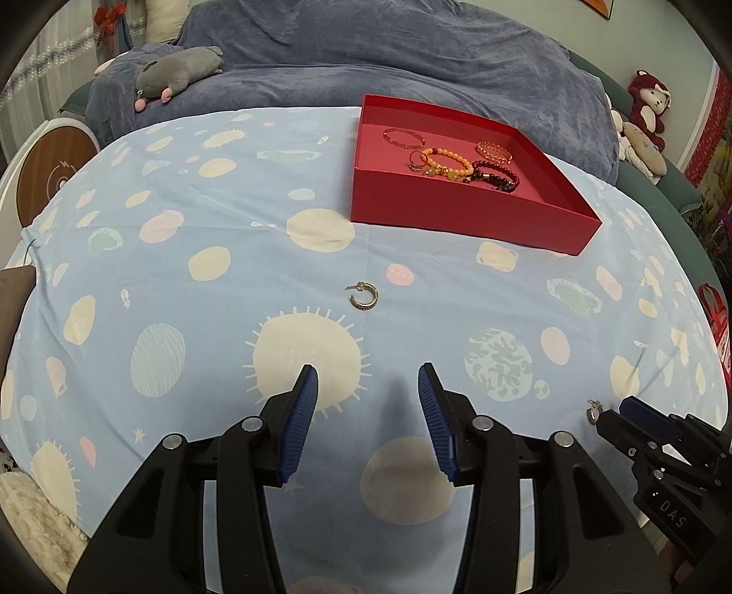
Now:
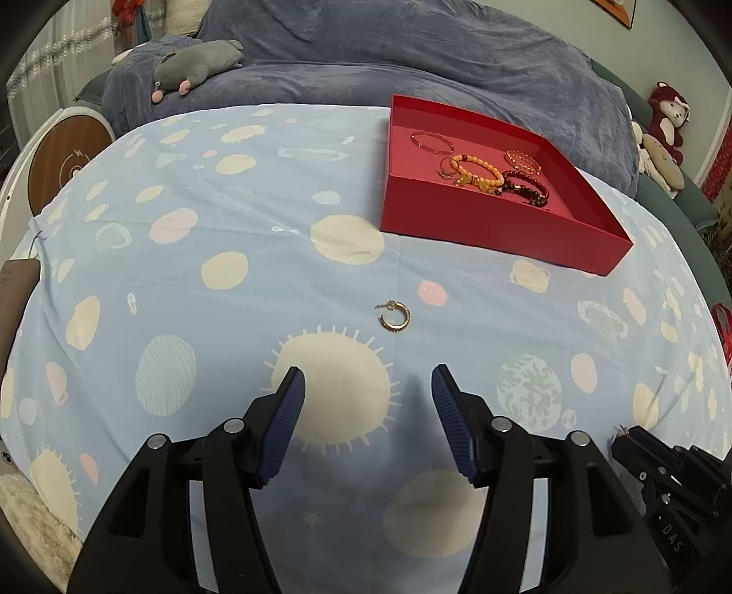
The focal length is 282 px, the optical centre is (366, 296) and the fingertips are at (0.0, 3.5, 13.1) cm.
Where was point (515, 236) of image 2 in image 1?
[483, 221]
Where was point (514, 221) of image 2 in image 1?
[482, 207]
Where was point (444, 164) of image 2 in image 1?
[413, 157]
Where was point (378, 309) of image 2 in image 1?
[349, 290]
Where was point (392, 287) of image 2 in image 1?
[362, 270]
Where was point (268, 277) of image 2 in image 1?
[248, 267]
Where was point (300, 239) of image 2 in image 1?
[277, 232]
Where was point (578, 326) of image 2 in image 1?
[548, 302]
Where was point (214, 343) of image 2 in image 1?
[201, 328]
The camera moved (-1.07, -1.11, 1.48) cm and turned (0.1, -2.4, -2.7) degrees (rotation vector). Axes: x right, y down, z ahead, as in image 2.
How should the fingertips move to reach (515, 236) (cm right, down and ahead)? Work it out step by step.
Same point in image 1: (483, 221)
Lens distortion: too large to triangulate
Depth ≈ 19.1 cm
Right of the camera ≈ 11.4 cm
Down from the camera ≈ -4.6 cm
From the fingertips = (right, down, depth) − fingertips = (11.4, -4.6, 19.1) − (0.0, 3.5, 13.1) = (11.4, -8.1, 6.0) cm
Between the fingers? no
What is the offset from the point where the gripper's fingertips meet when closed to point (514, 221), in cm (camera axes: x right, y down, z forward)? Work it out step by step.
Same point in image 1: (482, 207)
Lens distortion: too large to triangulate
Depth ≈ 17.9 cm
Right of the camera ≈ 10.7 cm
Down from the camera ≈ -5.4 cm
From the fingertips = (right, down, depth) − fingertips = (10.7, -5.4, 17.9) − (0.0, 3.5, 13.1) = (10.7, -8.9, 4.8) cm
Between the fingers? no
